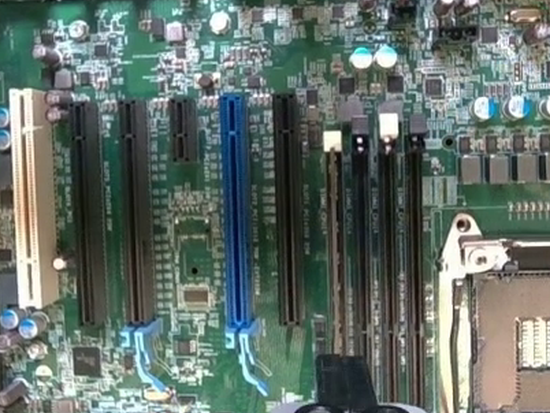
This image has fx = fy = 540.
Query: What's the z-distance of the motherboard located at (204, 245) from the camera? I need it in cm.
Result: 22.3 cm
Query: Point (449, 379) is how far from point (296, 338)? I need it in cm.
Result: 6.3 cm
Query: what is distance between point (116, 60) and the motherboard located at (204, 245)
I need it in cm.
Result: 8.3 cm
